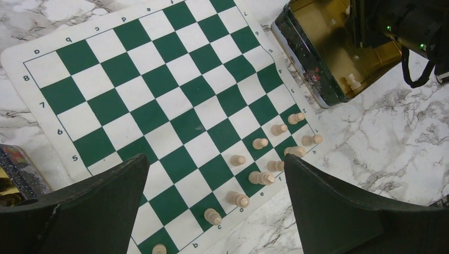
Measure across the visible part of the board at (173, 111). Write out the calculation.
Real span ≈ 33.2 cm
Endpoints: (112, 13), (241, 220)
Span in the image = √((241 - 112)² + (220 - 13)²) = 244 px
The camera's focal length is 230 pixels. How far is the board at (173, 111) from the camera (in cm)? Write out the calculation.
Distance = focal length × real span / span in the image = 230 × 33.2 / 244 = 31.3 cm
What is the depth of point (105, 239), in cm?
9.5
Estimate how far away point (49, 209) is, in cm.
6.5
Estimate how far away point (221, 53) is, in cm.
34.3
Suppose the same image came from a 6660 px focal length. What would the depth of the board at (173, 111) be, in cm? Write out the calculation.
Distance = focal length × real span / span in the image = 6660 × 33.2 / 244 = 906.2 cm
